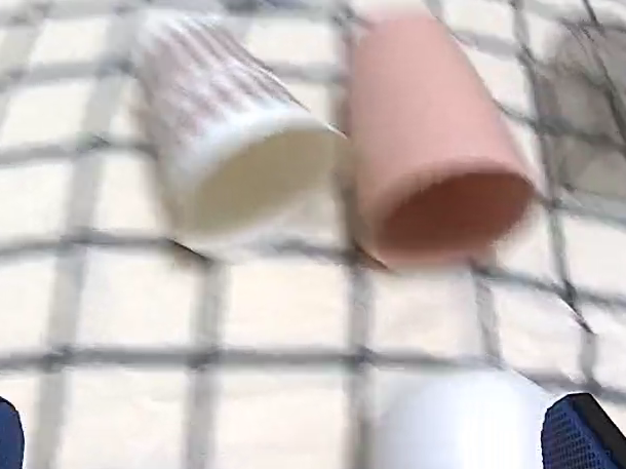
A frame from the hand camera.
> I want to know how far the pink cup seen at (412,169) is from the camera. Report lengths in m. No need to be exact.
approximately 0.23 m
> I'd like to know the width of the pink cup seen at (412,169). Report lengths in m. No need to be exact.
approximately 0.06 m
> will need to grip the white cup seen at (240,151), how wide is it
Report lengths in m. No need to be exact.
approximately 0.06 m
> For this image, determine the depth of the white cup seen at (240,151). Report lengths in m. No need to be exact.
approximately 0.23 m
